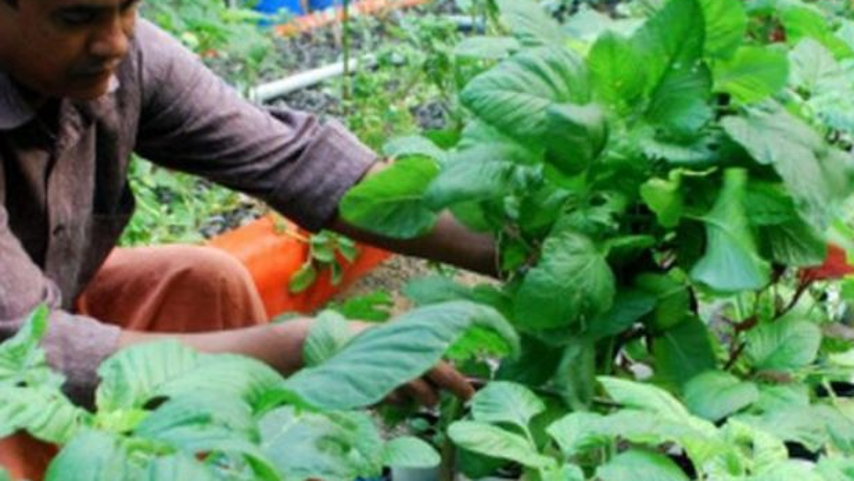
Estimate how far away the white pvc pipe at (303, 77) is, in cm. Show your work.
Opposite edges: (248, 98), (376, 58)
Real size ≈ 39.2 cm
Size in the image = √((376 − 248)² + (98 − 58)²) = 134 px
Focal length ≈ 1640 px
Depth = focal length × real size ÷ size in the image = 1640 × 39.2 ÷ 134 = 479.8 cm
